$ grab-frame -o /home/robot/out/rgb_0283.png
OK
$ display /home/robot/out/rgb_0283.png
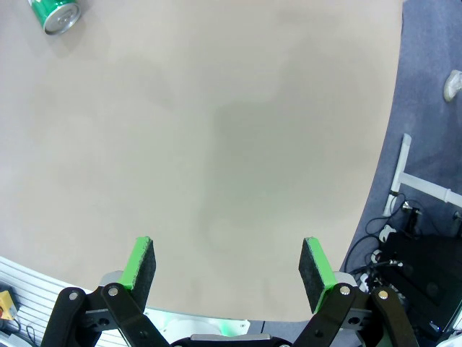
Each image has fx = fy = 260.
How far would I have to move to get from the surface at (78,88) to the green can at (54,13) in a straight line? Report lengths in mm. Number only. 102
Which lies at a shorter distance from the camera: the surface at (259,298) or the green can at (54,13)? green can at (54,13)
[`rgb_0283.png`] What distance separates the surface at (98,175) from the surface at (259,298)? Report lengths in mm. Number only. 286
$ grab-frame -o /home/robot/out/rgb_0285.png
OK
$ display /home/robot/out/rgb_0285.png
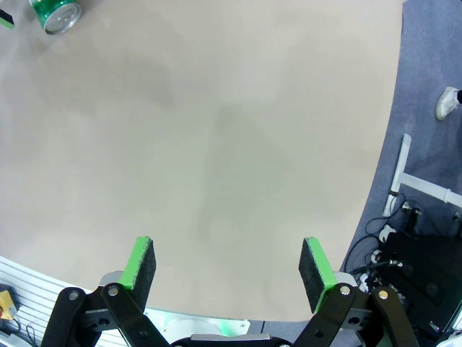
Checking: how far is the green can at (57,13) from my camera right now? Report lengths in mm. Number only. 201
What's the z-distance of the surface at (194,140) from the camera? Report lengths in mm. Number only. 301
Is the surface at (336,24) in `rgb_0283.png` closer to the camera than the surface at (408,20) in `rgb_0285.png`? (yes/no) Yes.
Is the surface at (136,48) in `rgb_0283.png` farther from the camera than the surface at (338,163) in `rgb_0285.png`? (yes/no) No.
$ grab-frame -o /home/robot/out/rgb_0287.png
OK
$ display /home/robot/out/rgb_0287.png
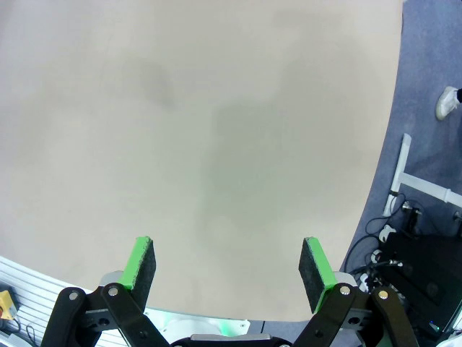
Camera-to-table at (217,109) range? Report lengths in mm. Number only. 296
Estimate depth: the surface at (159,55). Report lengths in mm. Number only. 273
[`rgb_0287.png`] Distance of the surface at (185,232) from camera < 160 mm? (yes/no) No.
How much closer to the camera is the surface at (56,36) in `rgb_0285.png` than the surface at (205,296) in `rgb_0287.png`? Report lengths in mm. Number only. 105
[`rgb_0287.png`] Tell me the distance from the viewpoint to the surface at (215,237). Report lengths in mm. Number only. 331
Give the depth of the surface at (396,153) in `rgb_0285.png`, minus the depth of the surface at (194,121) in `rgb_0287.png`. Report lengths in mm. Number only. 1034
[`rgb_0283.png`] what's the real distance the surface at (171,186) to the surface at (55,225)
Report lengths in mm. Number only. 183
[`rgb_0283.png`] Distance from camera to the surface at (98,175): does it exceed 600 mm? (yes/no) No.
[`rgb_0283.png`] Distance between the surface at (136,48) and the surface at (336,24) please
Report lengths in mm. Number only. 260
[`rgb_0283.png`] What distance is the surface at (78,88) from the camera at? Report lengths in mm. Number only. 267
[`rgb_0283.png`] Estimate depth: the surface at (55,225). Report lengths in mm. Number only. 299
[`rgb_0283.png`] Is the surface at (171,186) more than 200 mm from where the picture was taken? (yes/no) Yes.
